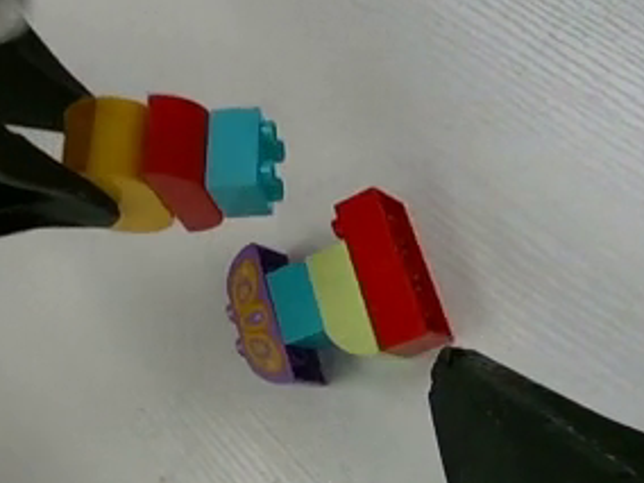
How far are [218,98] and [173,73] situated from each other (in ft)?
0.112

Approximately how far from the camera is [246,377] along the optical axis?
1.348 ft

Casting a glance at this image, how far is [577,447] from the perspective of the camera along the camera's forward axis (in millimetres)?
103

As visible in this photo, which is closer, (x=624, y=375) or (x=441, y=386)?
(x=441, y=386)

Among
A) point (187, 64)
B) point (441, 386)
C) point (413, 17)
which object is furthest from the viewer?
point (187, 64)

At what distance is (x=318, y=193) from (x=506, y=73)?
94 millimetres

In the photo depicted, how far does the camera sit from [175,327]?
0.433m

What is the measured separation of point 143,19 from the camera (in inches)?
18.87

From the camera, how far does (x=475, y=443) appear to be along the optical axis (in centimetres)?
13.3

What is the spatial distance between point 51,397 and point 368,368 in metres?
0.179

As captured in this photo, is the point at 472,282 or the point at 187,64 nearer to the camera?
the point at 472,282

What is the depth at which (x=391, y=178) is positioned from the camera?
1.310 ft

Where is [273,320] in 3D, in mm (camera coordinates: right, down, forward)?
(-21, 33, 375)

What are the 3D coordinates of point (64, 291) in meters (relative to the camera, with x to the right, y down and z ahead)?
(-0.138, 0.027, 0.467)

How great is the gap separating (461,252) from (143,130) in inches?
5.57

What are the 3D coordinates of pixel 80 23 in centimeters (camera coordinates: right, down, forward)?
(-13.9, -12.6, 50.0)

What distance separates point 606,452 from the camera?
10.1 centimetres

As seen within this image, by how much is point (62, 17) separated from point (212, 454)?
26.9 cm

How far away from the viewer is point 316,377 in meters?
0.386

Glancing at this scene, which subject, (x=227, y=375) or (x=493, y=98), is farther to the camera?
(x=227, y=375)

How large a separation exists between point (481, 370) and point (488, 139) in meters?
0.261

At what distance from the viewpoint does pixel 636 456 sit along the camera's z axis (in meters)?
0.100

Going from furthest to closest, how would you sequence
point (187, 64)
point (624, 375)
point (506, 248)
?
1. point (187, 64)
2. point (506, 248)
3. point (624, 375)
